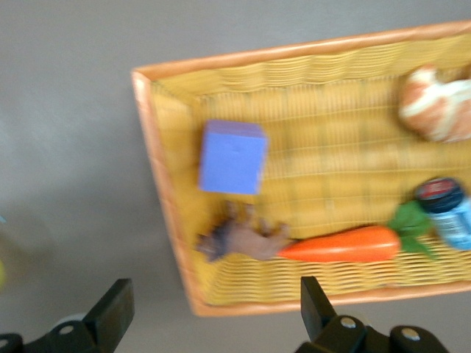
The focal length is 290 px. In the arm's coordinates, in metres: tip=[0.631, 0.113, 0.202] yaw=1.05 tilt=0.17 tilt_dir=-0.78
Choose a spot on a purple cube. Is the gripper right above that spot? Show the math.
Purple cube: at (234, 146)
Going straight down, the gripper lands at: (233, 180)
Gap right in the picture ≈ 0.004 m
Gap up in the picture ≈ 0.054 m
Picture right, in the arm's axes = (cos(yaw), sin(yaw)) = (cos(1.05), sin(1.05)) = (0.498, 0.867)
Picture up, in the arm's axes = (-sin(yaw), cos(yaw)) = (-0.867, 0.498)
Move = gap right · picture right + gap up · picture up = 0.004 · (0.498, 0.867) + 0.054 · (-0.867, 0.498) = (-0.045, 0.030) m
New position = tip + move = (0.631, 0.113) + (-0.045, 0.030) = (0.586, 0.143) m
Length of the move = √((-0.045)² + 0.030²) = 0.054 m
Lined up (within 0.02 m)? 0.054 ≥ 0.02, so no
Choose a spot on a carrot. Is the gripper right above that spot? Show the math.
Carrot: at (375, 243)
Going straight down, the gripper lands at: (233, 180)
Gap right in the picture ≈ 0.172 m
Gap up in the picture ≈ -0.071 m
Picture right, in the arm's axes = (cos(yaw), sin(yaw)) = (cos(1.05), sin(1.05)) = (0.498, 0.867)
Picture up, in the arm's axes = (-sin(yaw), cos(yaw)) = (-0.867, 0.498)
Move = gap right · picture right + gap up · picture up = 0.172 · (0.498, 0.867) + (-0.071) · (-0.867, 0.498) = (0.147, 0.114) m
New position = tip + move = (0.631, 0.113) + (0.147, 0.114) = (0.778, 0.227) m
Length of the move = √(0.147² + 0.114²) = 0.186 m
Lined up (within 0.02 m)? 0.186 ≥ 0.02, so no
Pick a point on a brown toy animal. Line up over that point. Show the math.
Brown toy animal: at (232, 237)
Going straight down, the gripper lands at: (233, 180)
Gap right in the picture ≈ 0.001 m
Gap up in the picture ≈ -0.051 m
Picture right, in the arm's axes = (cos(yaw), sin(yaw)) = (cos(1.05), sin(1.05)) = (0.498, 0.867)
Picture up, in the arm's axes = (-sin(yaw), cos(yaw)) = (-0.867, 0.498)
Move = gap right · picture right + gap up · picture up = 0.001 · (0.498, 0.867) + (-0.051) · (-0.867, 0.498) = (0.045, -0.025) m
New position = tip + move = (0.631, 0.113) + (0.045, -0.025) = (0.676, 0.088) m
Length of the move = √(0.045² + (-0.025)²) = 0.051 m
Lined up before moving (within 0.02 m)? 0.051 ≥ 0.02, so no
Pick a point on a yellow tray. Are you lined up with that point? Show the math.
Yellow tray: at (344, 162)
Going straight down, the gripper lands at: (233, 180)
Gap right in the picture ≈ 0.134 m
Gap up in the picture ≈ 0.023 m
Picture right, in the arm's axes = (cos(yaw), sin(yaw)) = (cos(1.05), sin(1.05)) = (0.498, 0.867)
Picture up, in the arm's axes = (-sin(yaw), cos(yaw)) = (-0.867, 0.498)
Move = gap right · picture right + gap up · picture up = 0.134 · (0.498, 0.867) + 0.023 · (-0.867, 0.498) = (0.047, 0.128) m
New position = tip + move = (0.631, 0.113) + (0.047, 0.128) = (0.678, 0.241) m
Length of the move = √(0.047² + 0.128²) = 0.136 m
Lined up (within 0.02 m)? 0.136 ≥ 0.02, so no
